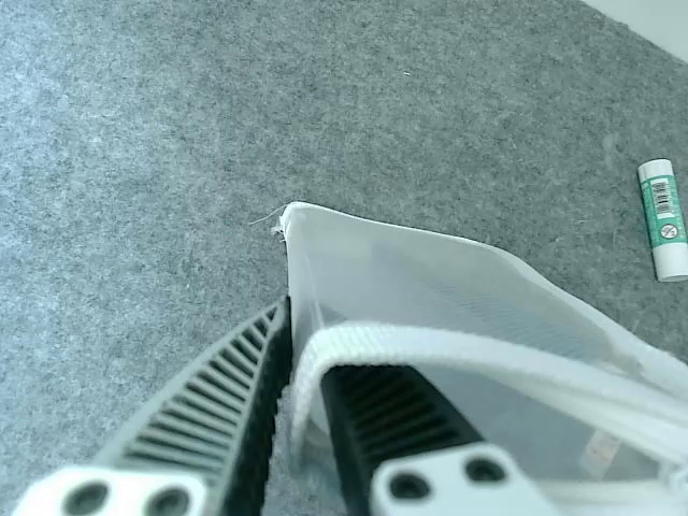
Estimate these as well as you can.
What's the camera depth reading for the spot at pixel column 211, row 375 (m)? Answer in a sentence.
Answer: The camera sees the spot at pixel column 211, row 375 at a depth of 0.101 m.
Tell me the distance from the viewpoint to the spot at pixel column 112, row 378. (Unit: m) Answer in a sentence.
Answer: The camera sees the spot at pixel column 112, row 378 at a depth of 0.271 m.
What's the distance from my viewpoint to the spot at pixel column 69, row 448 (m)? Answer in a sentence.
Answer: The camera depth at the spot at pixel column 69, row 448 is 0.256 m.
